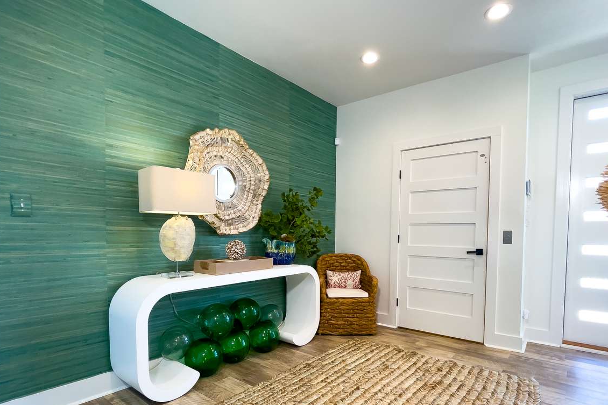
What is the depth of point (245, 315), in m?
2.605
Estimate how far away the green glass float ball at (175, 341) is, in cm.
218.4
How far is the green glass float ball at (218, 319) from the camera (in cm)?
234.8
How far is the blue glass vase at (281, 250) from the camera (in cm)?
291.0
